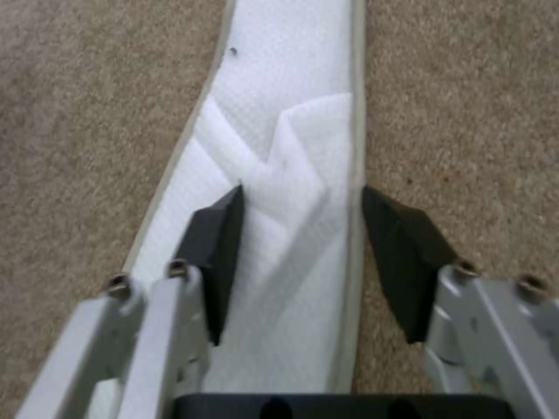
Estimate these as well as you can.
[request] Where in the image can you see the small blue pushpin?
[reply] not visible
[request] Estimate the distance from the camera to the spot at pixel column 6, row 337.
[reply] 0.15 m
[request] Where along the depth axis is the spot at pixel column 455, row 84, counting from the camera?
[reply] 0.14 m
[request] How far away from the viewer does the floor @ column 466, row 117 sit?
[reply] 0.13 m
